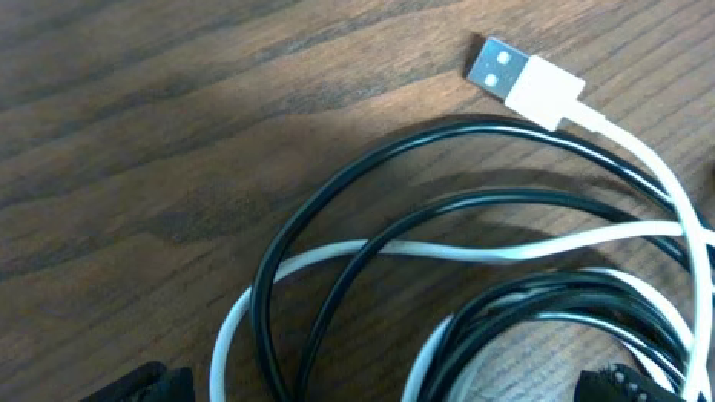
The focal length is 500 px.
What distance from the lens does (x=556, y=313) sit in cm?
11.0

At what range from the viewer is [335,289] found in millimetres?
117

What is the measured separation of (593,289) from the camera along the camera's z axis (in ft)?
0.361

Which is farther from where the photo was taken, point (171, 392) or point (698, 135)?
point (698, 135)

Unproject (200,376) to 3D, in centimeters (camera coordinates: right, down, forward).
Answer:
(-3.6, 4.0, 11.5)

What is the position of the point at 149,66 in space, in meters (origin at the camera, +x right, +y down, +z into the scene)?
(-0.049, -0.032, 0.123)

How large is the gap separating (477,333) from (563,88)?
0.200 feet

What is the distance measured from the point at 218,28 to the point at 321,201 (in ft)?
0.164

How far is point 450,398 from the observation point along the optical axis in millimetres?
101

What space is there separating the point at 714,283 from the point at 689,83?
0.061 meters

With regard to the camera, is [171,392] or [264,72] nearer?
[171,392]

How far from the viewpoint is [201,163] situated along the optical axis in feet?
0.397

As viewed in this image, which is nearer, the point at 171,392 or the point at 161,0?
the point at 171,392

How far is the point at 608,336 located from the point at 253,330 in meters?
0.090

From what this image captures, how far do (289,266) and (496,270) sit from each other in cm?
5.2

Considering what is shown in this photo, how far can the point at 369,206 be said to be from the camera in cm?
12.3

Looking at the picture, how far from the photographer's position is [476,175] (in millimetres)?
127

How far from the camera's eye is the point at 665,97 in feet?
0.444

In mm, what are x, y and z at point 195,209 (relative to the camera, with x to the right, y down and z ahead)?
(-38, 2, 120)

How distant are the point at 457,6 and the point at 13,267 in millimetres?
124

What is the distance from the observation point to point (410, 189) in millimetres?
125
